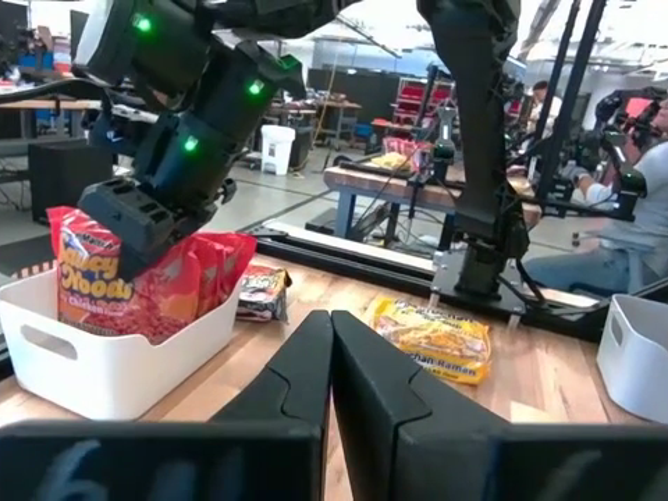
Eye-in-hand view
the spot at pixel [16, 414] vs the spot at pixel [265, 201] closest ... The spot at pixel [16, 414]
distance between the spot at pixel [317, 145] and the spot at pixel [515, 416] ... 568 centimetres
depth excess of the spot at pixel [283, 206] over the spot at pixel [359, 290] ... 378 centimetres
